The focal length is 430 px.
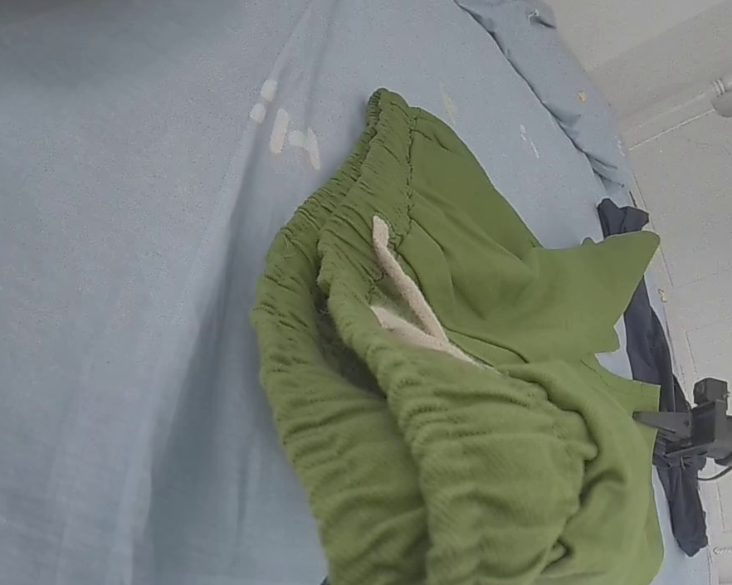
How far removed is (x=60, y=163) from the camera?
0.405ft

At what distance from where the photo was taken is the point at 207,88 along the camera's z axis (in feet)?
0.583

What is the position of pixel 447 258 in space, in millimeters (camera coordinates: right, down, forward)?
(40, -17, 209)

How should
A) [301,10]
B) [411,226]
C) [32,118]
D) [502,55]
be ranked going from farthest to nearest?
[502,55], [301,10], [411,226], [32,118]

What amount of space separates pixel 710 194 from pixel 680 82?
1.921ft

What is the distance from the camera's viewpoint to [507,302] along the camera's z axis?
247mm

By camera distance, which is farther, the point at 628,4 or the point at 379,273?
the point at 628,4

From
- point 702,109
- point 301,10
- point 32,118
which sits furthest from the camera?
point 702,109

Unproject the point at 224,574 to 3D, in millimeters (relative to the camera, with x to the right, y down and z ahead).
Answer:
(-45, 85, 113)

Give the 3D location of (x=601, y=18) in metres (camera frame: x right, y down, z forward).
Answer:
(0.918, -1.128, 1.441)

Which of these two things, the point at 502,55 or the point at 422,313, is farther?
the point at 502,55

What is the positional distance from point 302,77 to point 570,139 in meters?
0.735

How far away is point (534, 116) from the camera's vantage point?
0.615 m

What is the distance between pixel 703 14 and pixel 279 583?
2178 mm

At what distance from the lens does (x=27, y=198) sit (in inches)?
4.45

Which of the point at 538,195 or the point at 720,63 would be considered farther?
the point at 720,63

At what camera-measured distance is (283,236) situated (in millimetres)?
163

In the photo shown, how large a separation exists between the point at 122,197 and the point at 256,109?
0.084m

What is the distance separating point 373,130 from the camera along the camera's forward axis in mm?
234

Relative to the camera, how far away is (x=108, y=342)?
0.118 meters

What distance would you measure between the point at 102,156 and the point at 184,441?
99 mm

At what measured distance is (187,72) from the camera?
6.82 inches

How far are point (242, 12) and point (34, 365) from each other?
0.677ft
